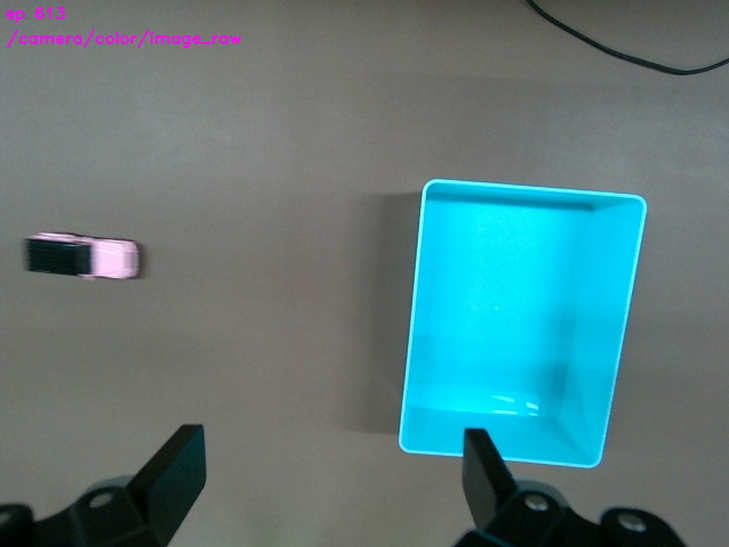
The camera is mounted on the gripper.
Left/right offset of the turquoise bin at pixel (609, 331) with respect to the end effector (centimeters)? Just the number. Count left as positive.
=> -28.6
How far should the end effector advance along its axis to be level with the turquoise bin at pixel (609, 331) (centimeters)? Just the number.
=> 32.2
